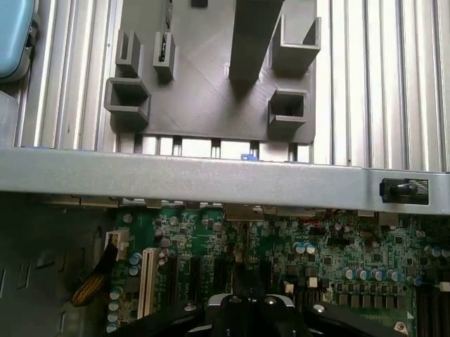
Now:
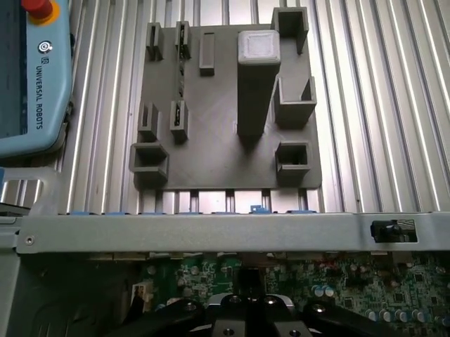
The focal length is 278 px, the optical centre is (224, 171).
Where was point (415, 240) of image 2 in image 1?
[426, 202]
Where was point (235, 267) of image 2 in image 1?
[217, 220]
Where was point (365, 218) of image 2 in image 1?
[375, 175]
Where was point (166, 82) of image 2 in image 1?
[151, 9]
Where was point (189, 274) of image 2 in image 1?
[168, 225]
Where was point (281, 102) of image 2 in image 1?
[282, 44]
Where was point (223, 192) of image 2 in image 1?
[209, 141]
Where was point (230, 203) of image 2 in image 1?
[215, 154]
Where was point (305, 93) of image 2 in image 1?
[308, 36]
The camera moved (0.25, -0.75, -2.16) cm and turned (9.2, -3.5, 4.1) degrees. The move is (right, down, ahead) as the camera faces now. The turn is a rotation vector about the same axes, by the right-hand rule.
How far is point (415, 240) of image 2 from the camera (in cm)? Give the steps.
In image 1: (426, 202)
Lens distortion: small
Without the rotation = (426, 202) rotated by (-9.2, 3.5, -4.1) degrees = (463, 235)
Shift in x = 463 - 415 = 48 px
Pixels from centre = 463 - 224 = 239 px
Depth = (focal length × move right - pixels from centre × move ahead) / shift = (278 × 0.25 - 239 × (-2.16)) / 48 = (69.5 - (-516.24)) / 48 = 585.74 / 48 = 12.2 cm
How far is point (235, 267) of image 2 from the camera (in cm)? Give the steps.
In image 1: (217, 220)
Lens distortion: small
Without the rotation = (217, 220) rotated by (-9.2, 3.5, -4.1) degrees = (239, 268)
Shift in x = 239 - 235 = 4 px, too small to triangulate
Depth by eye ≈ 26.3 cm
